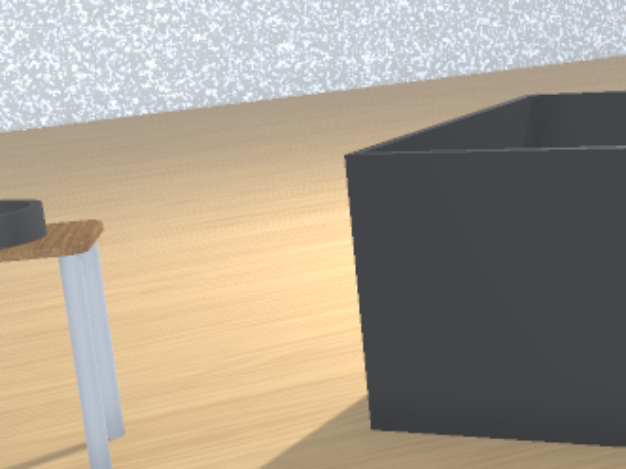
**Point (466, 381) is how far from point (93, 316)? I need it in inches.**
12.0 inches

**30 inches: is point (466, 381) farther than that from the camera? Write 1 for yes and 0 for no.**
1

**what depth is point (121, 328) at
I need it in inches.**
59.8 inches

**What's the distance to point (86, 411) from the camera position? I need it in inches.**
41.0 inches

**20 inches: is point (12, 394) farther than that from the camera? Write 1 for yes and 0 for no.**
1

